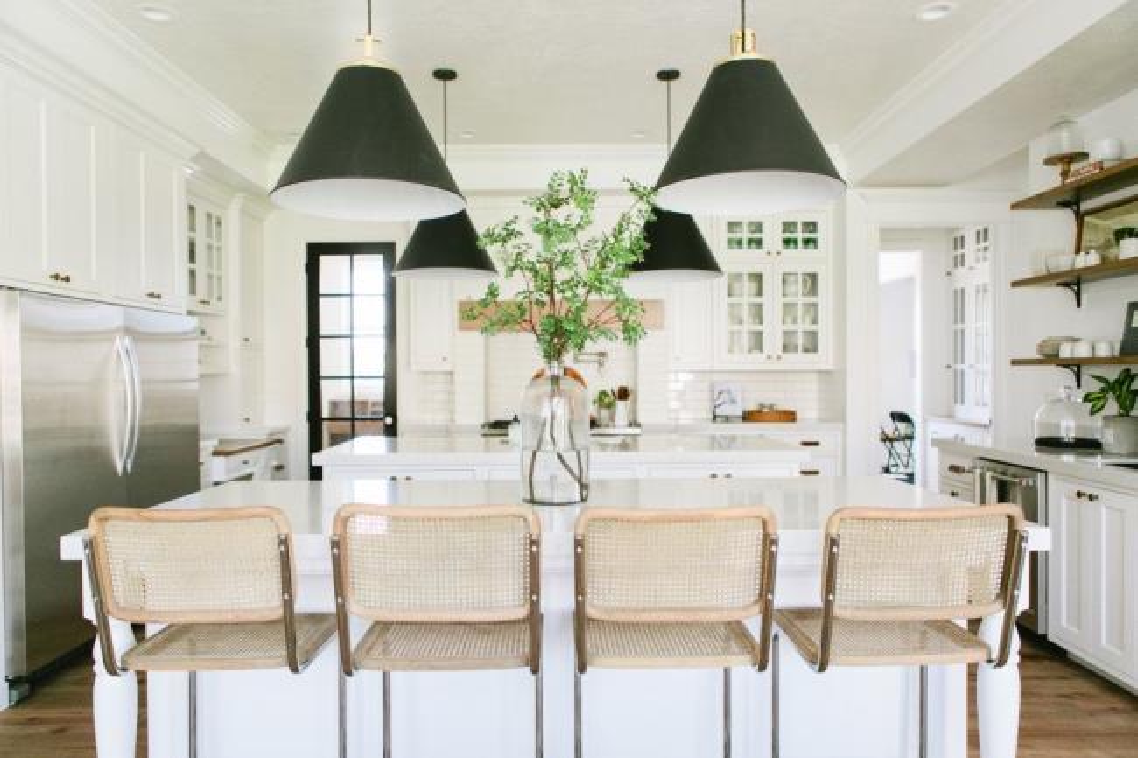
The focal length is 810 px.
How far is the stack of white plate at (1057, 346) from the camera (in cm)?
421.1
